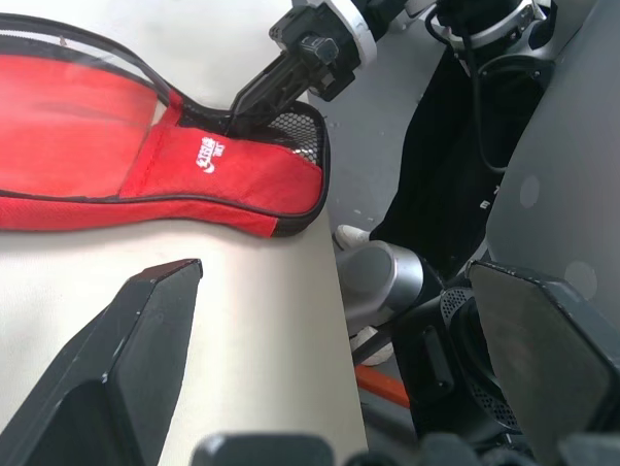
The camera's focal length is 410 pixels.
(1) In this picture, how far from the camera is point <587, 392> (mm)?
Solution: ~63 millimeters
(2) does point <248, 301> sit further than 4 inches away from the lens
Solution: yep
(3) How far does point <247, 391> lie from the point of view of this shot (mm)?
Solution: ~182 millimeters
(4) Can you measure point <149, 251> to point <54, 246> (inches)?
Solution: ~1.8 inches
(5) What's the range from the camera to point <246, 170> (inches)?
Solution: ~9.9 inches
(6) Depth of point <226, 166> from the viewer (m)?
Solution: ~0.248 meters
